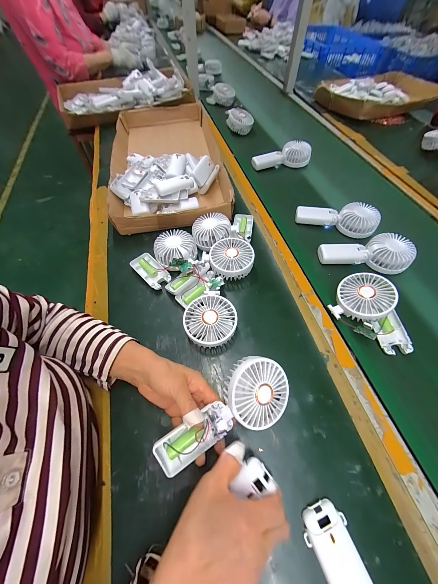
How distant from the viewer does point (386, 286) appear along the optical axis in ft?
1.193

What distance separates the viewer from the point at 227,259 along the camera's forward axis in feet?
1.355

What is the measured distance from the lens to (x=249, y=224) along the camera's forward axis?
507 millimetres

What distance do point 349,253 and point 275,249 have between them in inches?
6.01

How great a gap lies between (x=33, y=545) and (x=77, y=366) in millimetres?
177

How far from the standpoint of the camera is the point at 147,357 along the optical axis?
286mm

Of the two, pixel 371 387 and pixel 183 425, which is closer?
pixel 183 425

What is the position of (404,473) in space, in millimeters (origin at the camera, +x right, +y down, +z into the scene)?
(237, 232, 267)

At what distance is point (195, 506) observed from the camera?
203 mm

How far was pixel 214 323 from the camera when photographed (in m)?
0.336

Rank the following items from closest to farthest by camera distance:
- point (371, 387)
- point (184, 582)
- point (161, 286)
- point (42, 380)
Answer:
point (184, 582) → point (42, 380) → point (371, 387) → point (161, 286)

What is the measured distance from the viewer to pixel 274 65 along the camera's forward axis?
4.603ft

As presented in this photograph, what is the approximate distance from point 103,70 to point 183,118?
2.566ft

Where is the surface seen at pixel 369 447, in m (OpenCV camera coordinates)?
(0.202, 0.208, 0.281)

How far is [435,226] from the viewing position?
540 millimetres

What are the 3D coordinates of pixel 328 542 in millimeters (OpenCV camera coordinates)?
(120, 275, 230)

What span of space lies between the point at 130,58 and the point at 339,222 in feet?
4.659

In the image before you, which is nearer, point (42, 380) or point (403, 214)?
point (42, 380)

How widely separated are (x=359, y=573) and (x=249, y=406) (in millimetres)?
196

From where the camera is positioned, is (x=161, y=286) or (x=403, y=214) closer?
(x=161, y=286)

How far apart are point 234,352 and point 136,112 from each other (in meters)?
0.910

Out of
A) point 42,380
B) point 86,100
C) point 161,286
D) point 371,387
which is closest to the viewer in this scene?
point 42,380

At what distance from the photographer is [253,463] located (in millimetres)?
236
